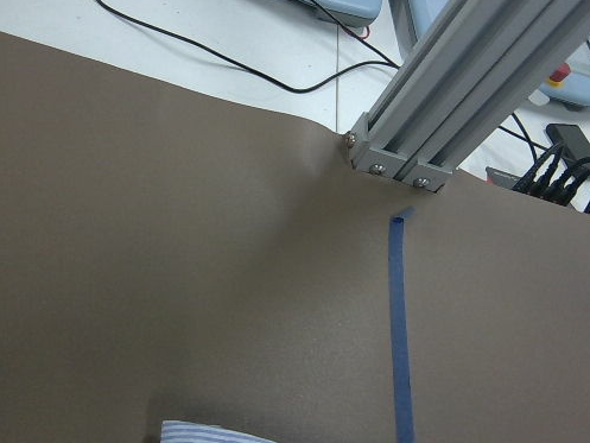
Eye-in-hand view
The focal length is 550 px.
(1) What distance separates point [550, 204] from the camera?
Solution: 16.5 inches
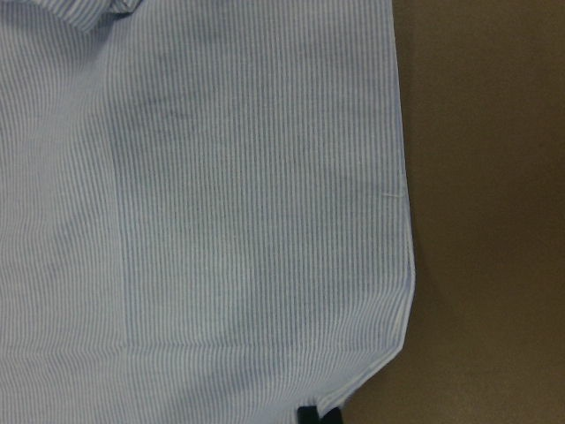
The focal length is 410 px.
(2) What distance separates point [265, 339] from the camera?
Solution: 8.4 inches
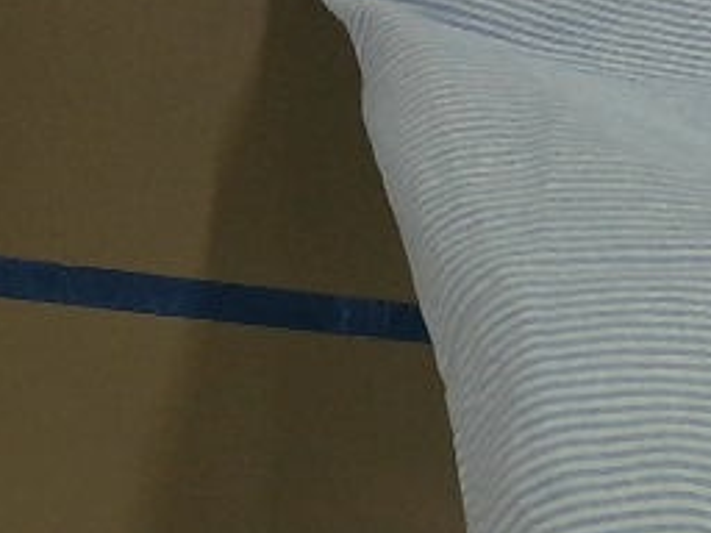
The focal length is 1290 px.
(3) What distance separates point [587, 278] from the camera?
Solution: 7.7 inches
